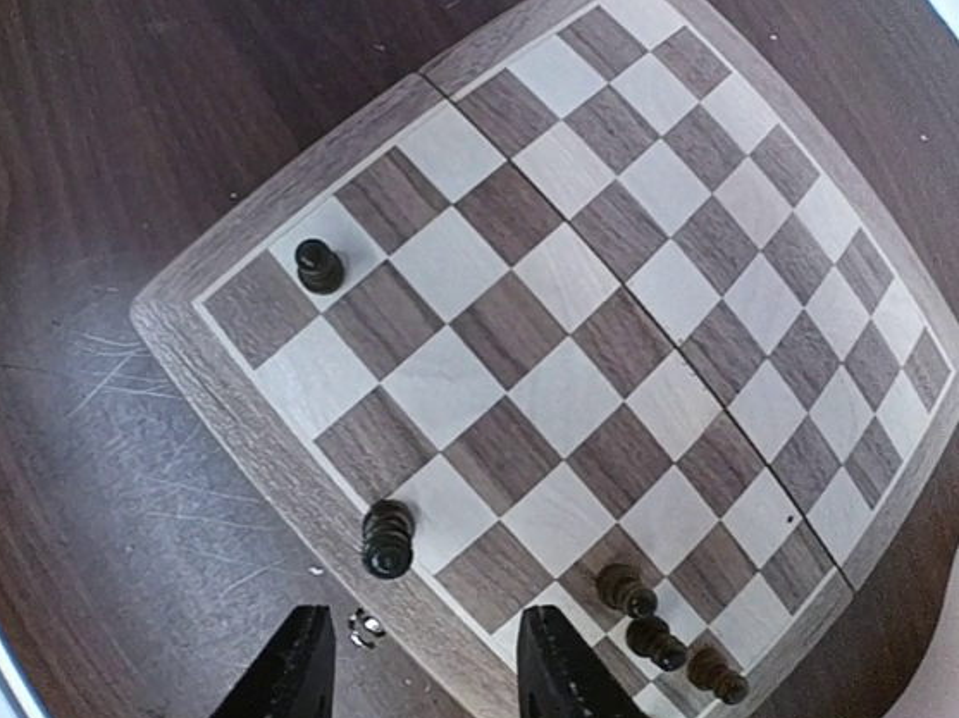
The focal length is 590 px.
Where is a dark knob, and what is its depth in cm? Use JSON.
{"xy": [386, 526], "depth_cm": 15.9}
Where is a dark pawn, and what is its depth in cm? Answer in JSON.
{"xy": [322, 272], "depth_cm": 17.9}
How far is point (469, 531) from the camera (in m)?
0.19
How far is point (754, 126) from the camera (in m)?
0.22
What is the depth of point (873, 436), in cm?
19.7
